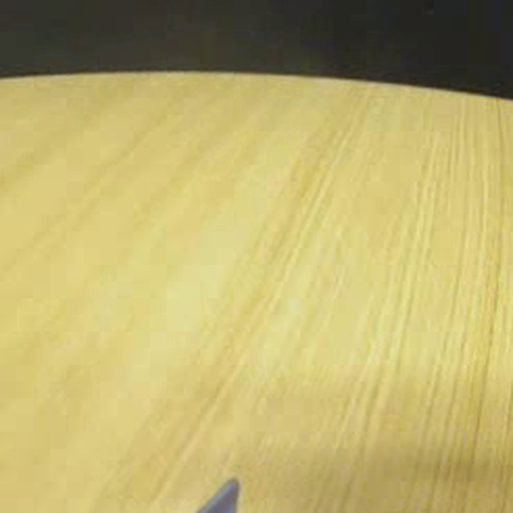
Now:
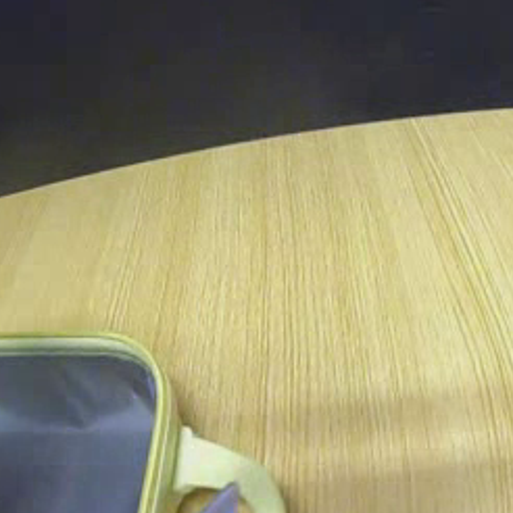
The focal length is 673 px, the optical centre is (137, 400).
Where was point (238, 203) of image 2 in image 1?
[136, 120]
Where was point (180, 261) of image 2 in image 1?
[43, 158]
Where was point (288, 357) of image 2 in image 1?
[49, 254]
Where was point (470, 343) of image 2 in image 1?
[228, 282]
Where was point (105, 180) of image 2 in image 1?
[54, 84]
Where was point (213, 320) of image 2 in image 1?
[21, 210]
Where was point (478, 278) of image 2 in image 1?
[297, 227]
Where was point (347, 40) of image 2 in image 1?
out of view
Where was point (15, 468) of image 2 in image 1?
out of view
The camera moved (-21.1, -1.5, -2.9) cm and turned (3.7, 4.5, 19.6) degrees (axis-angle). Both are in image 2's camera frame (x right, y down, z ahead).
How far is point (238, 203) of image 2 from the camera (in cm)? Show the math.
In image 1: (136, 120)
Lens distortion: too large to triangulate
Depth by eye ≈ 55.3 cm
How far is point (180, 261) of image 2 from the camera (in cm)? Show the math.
In image 1: (43, 158)
Lens distortion: too large to triangulate
Depth by eye ≈ 53.0 cm
